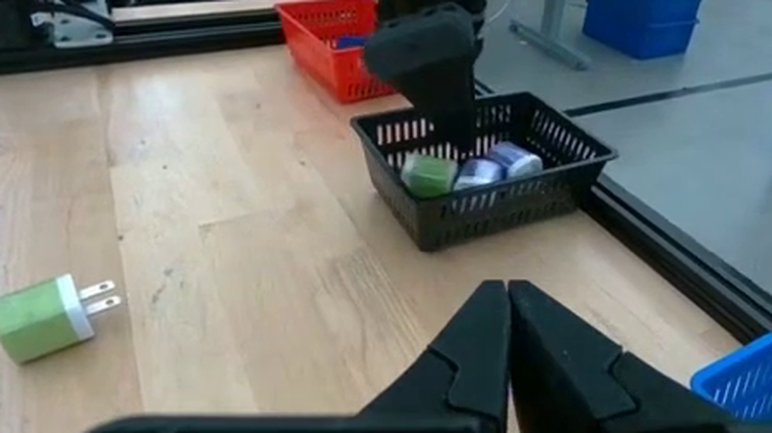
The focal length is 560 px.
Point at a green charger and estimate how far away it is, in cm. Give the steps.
Location: (42, 314)
Opposite edges: (46, 282), (68, 345)
Span in pixels = √((68 − 46)² + (345 − 282)²) = 67 px
True span ≈ 3.3 cm
Depth = focal length × true span / span in pixels = 560 × 3.3 / 67 = 27.6 cm
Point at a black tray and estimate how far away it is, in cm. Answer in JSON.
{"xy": [465, 214], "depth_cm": 34.4}
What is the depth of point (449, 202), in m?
0.333
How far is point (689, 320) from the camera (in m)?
0.330
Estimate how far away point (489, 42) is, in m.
2.876
